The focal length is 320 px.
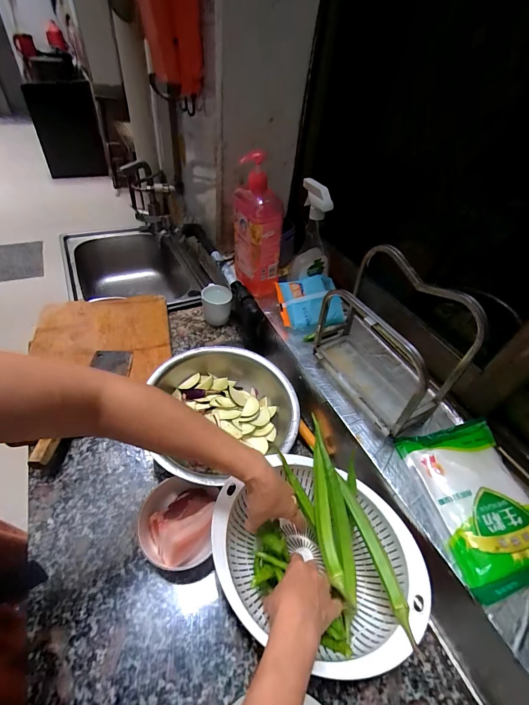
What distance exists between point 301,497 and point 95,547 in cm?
31.7

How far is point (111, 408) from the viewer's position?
30.4cm

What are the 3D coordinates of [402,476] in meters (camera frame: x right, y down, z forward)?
(0.203, 0.182, 0.465)

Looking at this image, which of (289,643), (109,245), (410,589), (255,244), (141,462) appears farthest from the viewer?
(109,245)

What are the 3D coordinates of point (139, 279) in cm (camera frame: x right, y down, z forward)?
(-47.8, -27.8, 120.4)

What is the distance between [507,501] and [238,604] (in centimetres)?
36.9

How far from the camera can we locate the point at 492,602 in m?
0.361

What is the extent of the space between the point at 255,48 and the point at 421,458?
76.4 cm

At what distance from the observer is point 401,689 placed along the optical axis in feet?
1.309

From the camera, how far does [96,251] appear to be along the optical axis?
1.165 m

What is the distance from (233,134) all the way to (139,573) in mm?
1030

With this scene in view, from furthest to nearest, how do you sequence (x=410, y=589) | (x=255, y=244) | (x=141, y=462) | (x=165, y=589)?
(x=255, y=244)
(x=141, y=462)
(x=165, y=589)
(x=410, y=589)

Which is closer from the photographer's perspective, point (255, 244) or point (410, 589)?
point (410, 589)

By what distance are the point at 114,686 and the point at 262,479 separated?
0.307m

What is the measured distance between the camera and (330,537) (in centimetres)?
43.5

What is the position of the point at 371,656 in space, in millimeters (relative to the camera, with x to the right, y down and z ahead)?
(118, 333, 345)

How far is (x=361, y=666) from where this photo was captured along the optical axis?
340mm

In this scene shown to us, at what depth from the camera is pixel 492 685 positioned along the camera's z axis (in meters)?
0.409

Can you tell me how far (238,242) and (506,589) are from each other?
2.302 feet

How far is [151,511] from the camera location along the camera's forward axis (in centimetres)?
47.4

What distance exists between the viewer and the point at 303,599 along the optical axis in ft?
1.105

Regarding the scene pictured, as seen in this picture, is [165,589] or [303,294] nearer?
[165,589]

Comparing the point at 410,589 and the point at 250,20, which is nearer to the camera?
the point at 410,589
